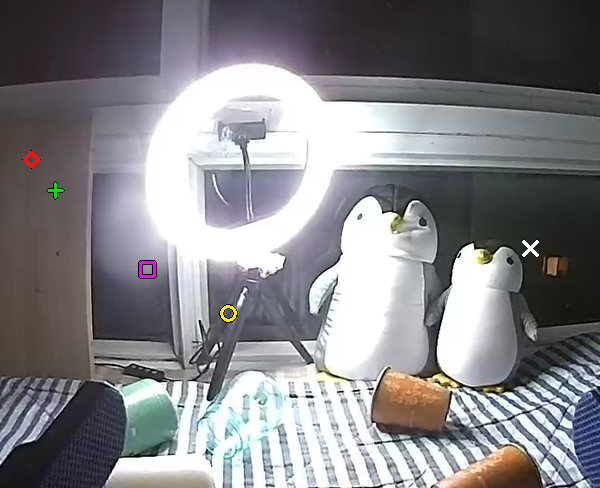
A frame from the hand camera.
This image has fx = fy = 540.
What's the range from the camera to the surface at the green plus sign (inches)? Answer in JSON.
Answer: {"answer_in": 29.8}
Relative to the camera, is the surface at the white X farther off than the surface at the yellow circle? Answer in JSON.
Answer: {"answer": true}
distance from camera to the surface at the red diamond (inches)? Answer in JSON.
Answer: {"answer_in": 29.7}
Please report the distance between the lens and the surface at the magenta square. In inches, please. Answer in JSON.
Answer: {"answer_in": 34.9}
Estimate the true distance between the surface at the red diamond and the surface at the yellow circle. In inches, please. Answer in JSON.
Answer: {"answer_in": 15.4}
